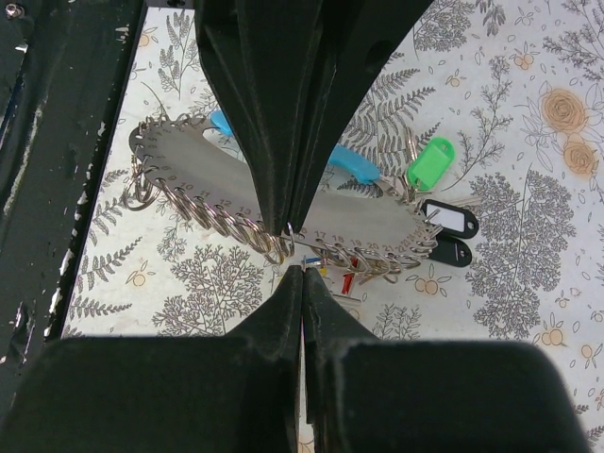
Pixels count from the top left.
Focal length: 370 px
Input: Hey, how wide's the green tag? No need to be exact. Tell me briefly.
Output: The breadth of the green tag is about 21 mm.
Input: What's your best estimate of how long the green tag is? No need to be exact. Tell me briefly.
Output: At full length, the green tag measures close to 41 mm.
